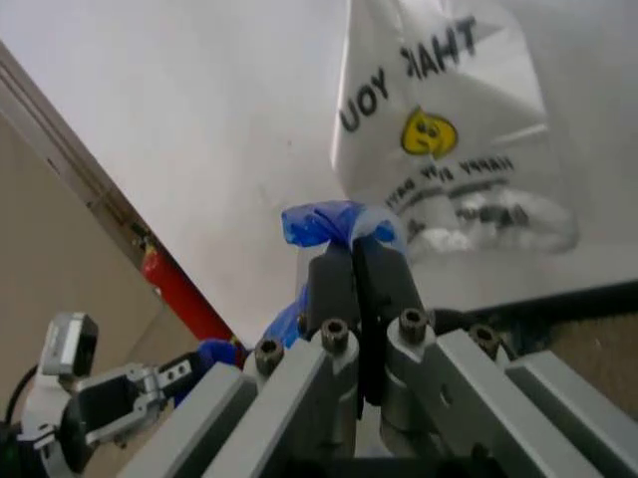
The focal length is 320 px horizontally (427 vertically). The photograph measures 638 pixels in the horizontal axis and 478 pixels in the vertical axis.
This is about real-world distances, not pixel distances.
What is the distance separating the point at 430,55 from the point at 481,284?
0.36 m

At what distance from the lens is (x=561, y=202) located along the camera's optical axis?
1.292ft

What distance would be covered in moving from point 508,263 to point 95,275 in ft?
7.41

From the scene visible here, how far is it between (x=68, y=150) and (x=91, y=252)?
1.50 m

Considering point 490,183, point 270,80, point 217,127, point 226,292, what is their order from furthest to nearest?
point 226,292
point 217,127
point 270,80
point 490,183

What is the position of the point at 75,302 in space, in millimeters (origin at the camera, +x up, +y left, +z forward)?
(-276, 1431, 1912)

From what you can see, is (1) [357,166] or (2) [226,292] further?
(2) [226,292]

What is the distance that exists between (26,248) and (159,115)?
1.69 m

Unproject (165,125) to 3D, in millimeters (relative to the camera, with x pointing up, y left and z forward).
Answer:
(186, 322, 696)

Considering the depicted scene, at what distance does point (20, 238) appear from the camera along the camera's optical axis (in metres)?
1.76

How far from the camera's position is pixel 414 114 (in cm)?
49.2

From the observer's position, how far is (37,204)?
1.85 m

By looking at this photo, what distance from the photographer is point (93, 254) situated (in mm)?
2036

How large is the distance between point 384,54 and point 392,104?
5.5cm

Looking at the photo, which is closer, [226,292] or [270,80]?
[270,80]

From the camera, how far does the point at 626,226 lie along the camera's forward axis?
461 millimetres

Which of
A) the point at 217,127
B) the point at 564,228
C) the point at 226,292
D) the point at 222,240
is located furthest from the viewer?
the point at 226,292

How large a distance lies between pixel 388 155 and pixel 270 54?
0.23 m

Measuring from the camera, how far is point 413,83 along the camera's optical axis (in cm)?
45.5

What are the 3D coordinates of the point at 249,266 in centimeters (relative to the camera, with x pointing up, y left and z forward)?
(-5.0, 17.2, 84.6)

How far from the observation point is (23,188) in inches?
71.47

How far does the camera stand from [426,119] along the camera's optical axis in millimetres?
465
